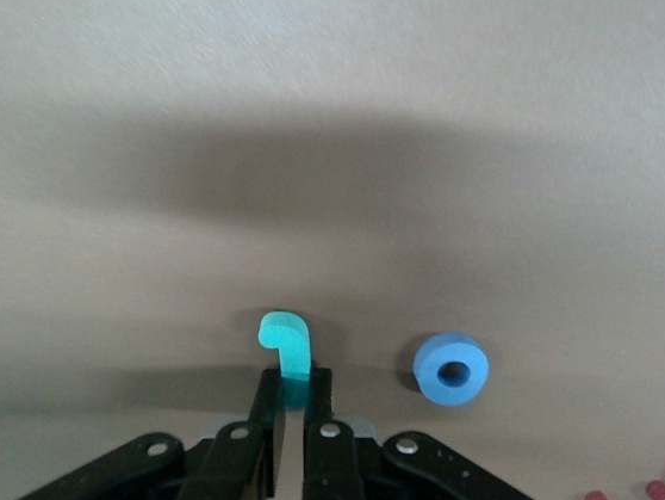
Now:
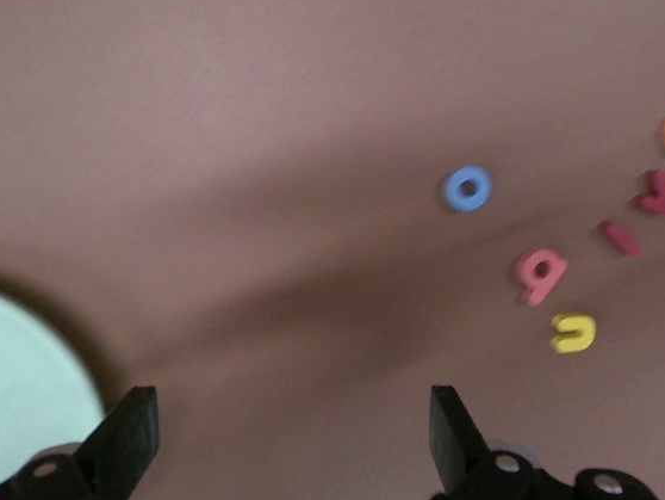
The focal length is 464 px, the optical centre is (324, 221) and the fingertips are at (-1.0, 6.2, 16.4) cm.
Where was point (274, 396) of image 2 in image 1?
out of view
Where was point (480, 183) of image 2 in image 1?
[471, 377]
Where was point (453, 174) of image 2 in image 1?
[442, 346]
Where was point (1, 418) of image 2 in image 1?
out of view
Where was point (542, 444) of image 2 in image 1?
out of view
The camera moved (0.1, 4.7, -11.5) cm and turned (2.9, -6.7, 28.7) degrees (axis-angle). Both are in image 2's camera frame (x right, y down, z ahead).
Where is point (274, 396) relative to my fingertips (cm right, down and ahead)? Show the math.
In image 1: out of view, so can't triangulate
Estimated depth ~ 28.5 cm
Right of the camera = (x - centre x) * depth / focal length = (274 - 324) * 28.5 / 464 = -3.1 cm
Down from the camera = (y - centre y) * depth / focal length = (396 - 221) * 28.5 / 464 = 10.7 cm
From the fingertips = (right, down, depth) - fingertips = (-3.1, 10.7, 28.5) - (-1.0, 6.2, 16.4) = (-2.1, 4.5, 12.1) cm
Would the fingertips close on that exact spot? no
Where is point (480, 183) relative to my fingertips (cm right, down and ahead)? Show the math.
In image 1: (471, 377)
Lens distortion: small
Corrected for the turn = (471, 377) rotated by (-2.9, 6.7, -28.7) degrees = (602, 301)
Shift in x = 602 - 480 = 122 px
Pixels from centre = 602 - 324 = 278 px
Depth = (focal length * move right - pixels from centre * move ahead) / shift = (464 * 0.1 - 278 * (-11.5)) / 122 = (46.4 - (-3197)) / 122 = 3243.4 / 122 = 26.6 cm
Right of the camera = (x - centre x) * depth / focal length = (480 - 324) * 26.6 / 464 = 8.9 cm
Down from the camera = (y - centre y) * depth / focal length = (183 - 221) * 26.6 / 464 = -2.2 cm
From the fingertips = (right, down, depth) - fingertips = (8.9, -2.2, 26.6) - (-1.0, 6.2, 16.4) = (9.9, -8.4, 10.2) cm
Would the fingertips close on that exact spot? no
